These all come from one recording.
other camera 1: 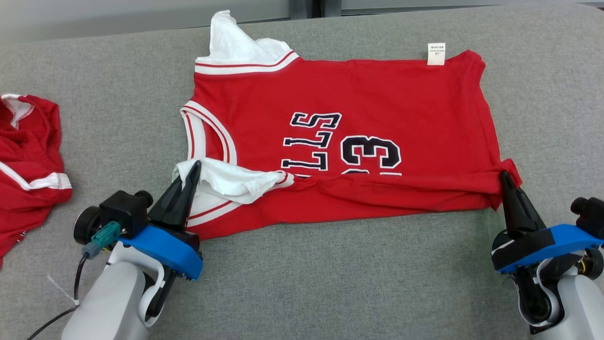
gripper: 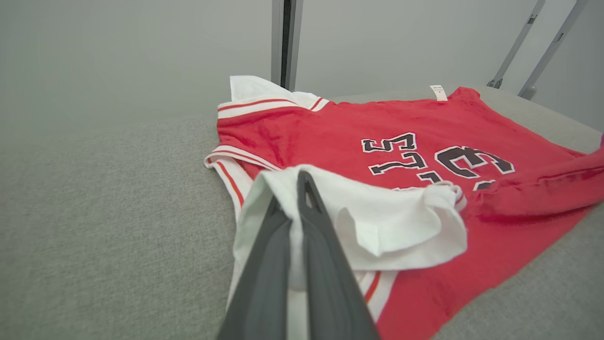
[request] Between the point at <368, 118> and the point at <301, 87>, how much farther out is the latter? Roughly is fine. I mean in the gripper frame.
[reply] 39cm
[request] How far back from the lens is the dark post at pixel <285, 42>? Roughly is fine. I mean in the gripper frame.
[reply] 60cm
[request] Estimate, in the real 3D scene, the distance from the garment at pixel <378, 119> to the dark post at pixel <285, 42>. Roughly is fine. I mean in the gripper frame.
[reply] 42cm
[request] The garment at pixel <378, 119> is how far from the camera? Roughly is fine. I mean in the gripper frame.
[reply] 29cm
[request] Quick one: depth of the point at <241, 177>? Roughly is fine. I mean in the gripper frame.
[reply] 19cm
